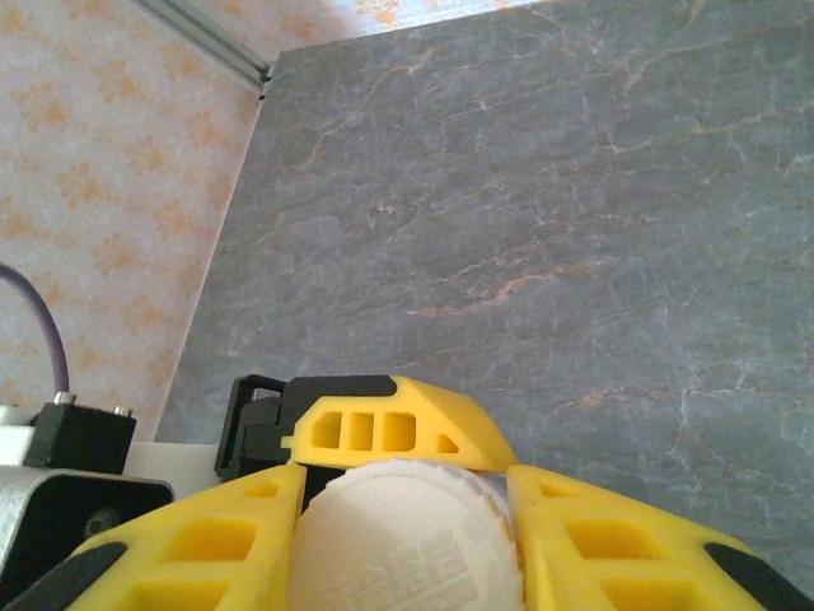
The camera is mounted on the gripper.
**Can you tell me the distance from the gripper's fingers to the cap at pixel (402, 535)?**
0.013m

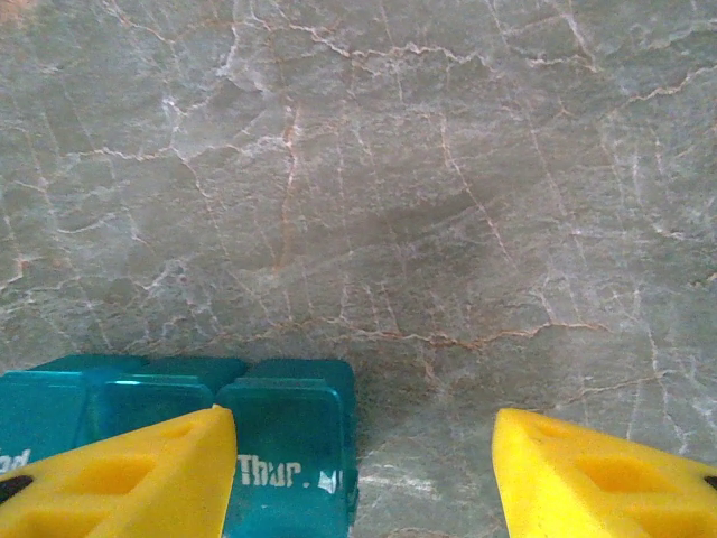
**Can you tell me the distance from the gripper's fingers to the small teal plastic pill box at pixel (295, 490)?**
0.020m

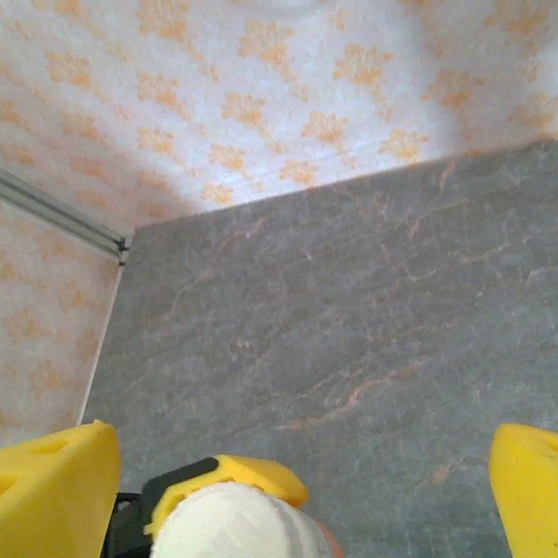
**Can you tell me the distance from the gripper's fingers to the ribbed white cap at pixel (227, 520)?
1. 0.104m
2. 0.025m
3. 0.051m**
3.

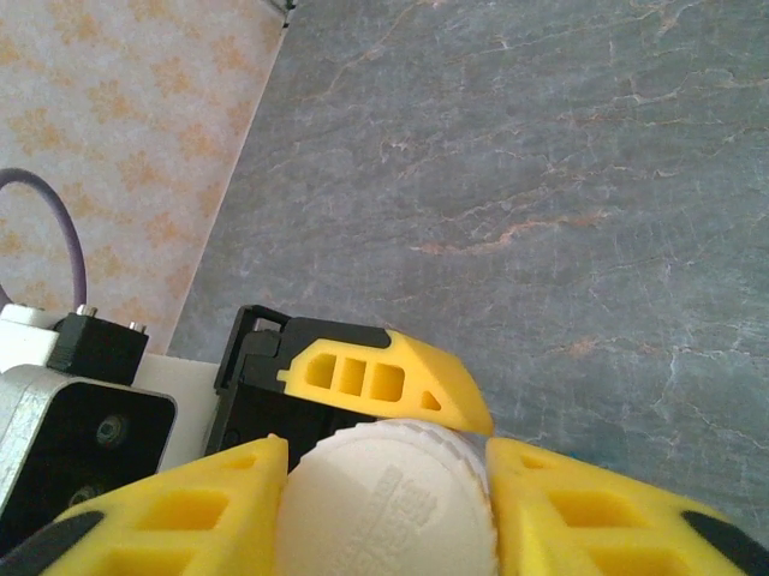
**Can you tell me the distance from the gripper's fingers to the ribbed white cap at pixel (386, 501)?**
0.015m

